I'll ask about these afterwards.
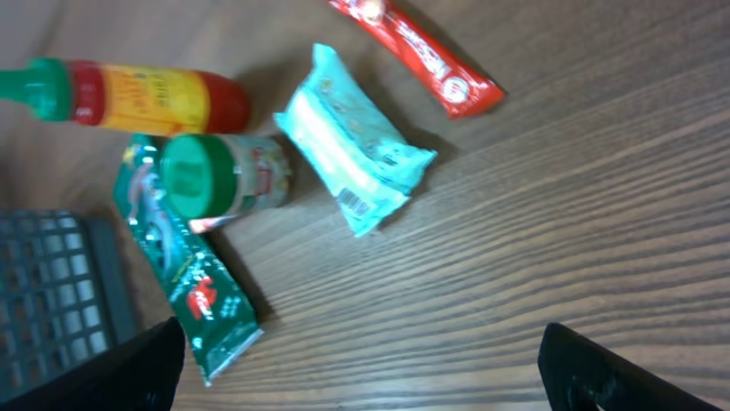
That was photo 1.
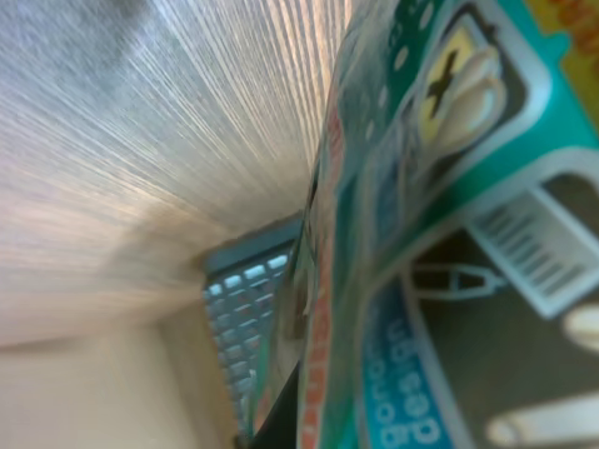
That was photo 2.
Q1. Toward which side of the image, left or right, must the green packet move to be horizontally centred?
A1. Left

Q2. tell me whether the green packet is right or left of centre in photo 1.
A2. Left

